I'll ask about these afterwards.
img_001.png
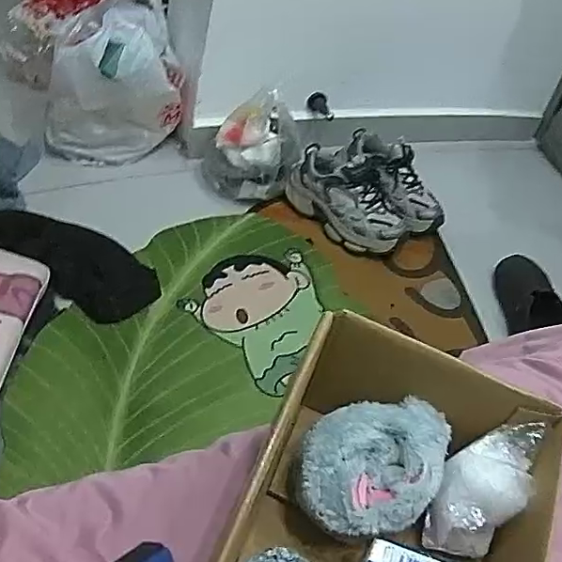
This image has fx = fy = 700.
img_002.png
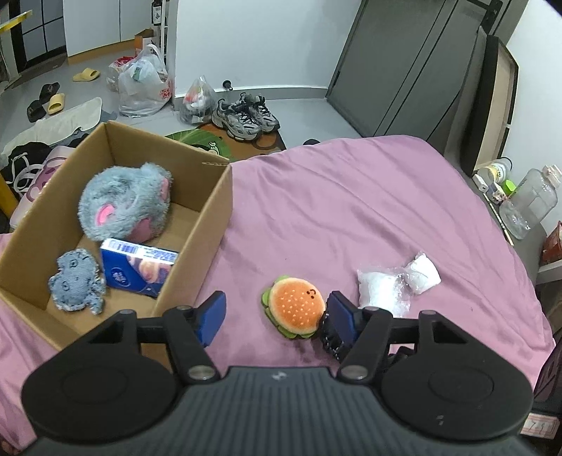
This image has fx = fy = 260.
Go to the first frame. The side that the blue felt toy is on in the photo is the right.
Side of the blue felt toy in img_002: left.
